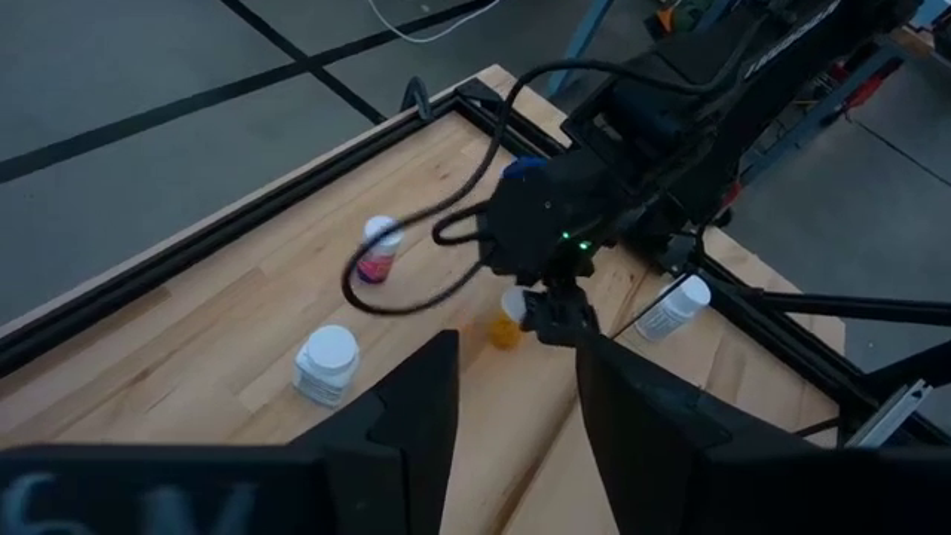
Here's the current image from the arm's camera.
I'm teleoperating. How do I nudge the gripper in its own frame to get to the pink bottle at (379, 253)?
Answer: 112 mm to the left, 94 mm down, 371 mm forward
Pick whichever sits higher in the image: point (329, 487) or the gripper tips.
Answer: the gripper tips
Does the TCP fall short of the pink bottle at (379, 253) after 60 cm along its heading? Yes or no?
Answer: no
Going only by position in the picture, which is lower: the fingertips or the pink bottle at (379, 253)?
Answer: the fingertips
